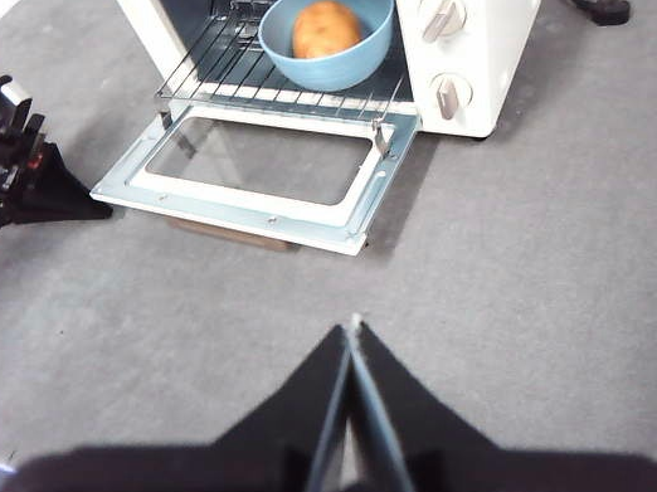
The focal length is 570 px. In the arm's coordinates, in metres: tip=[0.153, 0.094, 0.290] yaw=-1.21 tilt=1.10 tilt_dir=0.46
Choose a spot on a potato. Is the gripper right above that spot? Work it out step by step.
Potato: at (326, 30)
Spot straight below the gripper: below the picture
Gap right in the picture ~ -0.049 m
Gap up in the picture ~ 0.365 m
Picture right, in the arm's axes = (cos(yaw), sin(yaw)) = (cos(-1.21), sin(-1.21)) = (0.353, -0.936)
Picture up, in the arm's axes = (-sin(yaw), cos(yaw)) = (0.936, 0.353)
Move = gap right * picture right + gap up * picture up = -0.049 * (0.353, -0.936) + 0.365 * (0.936, 0.353) = (0.324, 0.175) m
Goal = tip + move = (0.153, 0.094) + (0.324, 0.175) = (0.477, 0.269) m
Distance to move = sqrt(0.324**2 + 0.175**2) = 0.368 m
Lined up (within 0.02 m)? 0.368 >= 0.02, so no
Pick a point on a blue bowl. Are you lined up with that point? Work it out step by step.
Blue bowl: at (335, 72)
Spot straight below the gripper: below the picture
Gap right in the picture ~ -0.046 m
Gap up in the picture ~ 0.341 m
Picture right, in the arm's axes = (cos(yaw), sin(yaw)) = (cos(-1.21), sin(-1.21)) = (0.353, -0.936)
Picture up, in the arm's axes = (-sin(yaw), cos(yaw)) = (0.936, 0.353)
Move = gap right * picture right + gap up * picture up = -0.046 * (0.353, -0.936) + 0.341 * (0.936, 0.353) = (0.303, 0.163) m
Goal = tip + move = (0.153, 0.094) + (0.303, 0.163) = (0.456, 0.257) m
Distance to move = sqrt(0.303**2 + 0.163**2) = 0.344 m
Lined up (within 0.02 m)? 0.344 >= 0.02, so no
